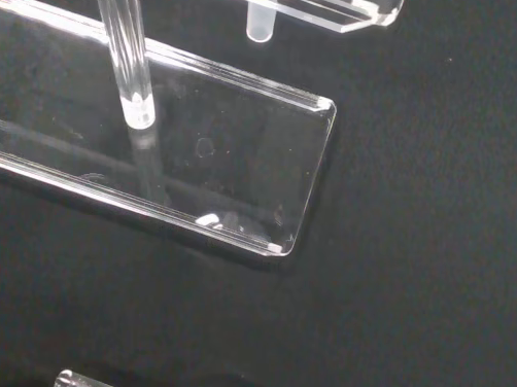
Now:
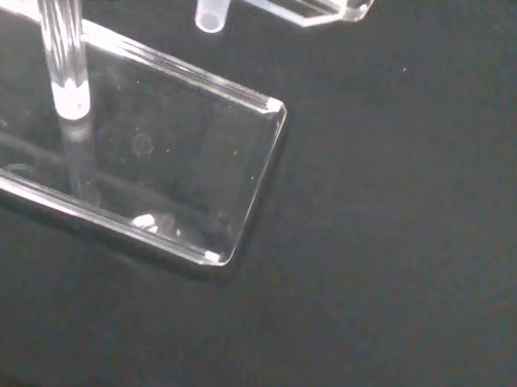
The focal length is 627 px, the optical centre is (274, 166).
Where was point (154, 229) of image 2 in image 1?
[220, 226]
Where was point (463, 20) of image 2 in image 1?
[507, 6]
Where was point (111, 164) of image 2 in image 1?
[177, 168]
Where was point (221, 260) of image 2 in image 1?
[284, 251]
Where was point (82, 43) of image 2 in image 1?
[146, 59]
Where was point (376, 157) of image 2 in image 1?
[426, 147]
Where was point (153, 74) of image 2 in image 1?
[210, 83]
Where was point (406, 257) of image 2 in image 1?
[460, 241]
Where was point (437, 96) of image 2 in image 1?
[483, 83]
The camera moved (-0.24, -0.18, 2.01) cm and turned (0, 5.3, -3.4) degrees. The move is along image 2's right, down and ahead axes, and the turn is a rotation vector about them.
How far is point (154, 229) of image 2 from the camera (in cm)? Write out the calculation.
In image 1: (220, 226)
Lens distortion: small
Without the rotation = (220, 226) rotated by (0, -5.3, 3.4) degrees = (157, 222)
Parallax in y = 222 − 229 = -7 px, too small to triangulate
Depth by eye ≈ 30.0 cm
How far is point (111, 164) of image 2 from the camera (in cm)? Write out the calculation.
In image 1: (177, 168)
Lens distortion: small
Without the rotation = (177, 168) rotated by (0, -5.3, 3.4) degrees = (117, 160)
Parallax in x = 117 − 111 = 6 px, too small to triangulate
Depth by eye ≈ 30.8 cm
